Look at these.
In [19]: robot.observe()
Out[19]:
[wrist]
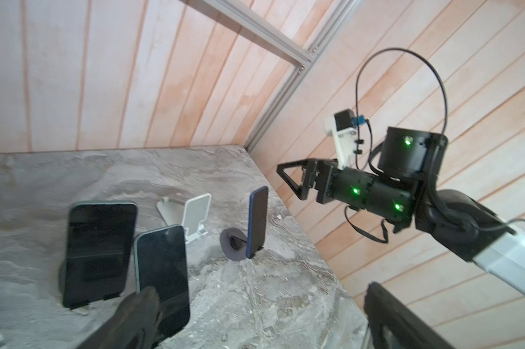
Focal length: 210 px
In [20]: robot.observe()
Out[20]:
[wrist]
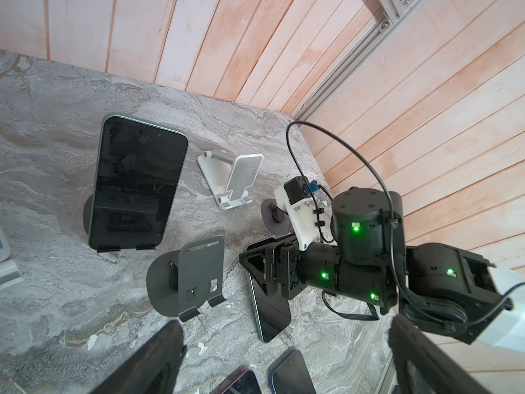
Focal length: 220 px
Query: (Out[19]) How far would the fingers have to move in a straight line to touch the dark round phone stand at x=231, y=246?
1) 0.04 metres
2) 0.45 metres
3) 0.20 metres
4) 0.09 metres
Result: 2) 0.45 metres
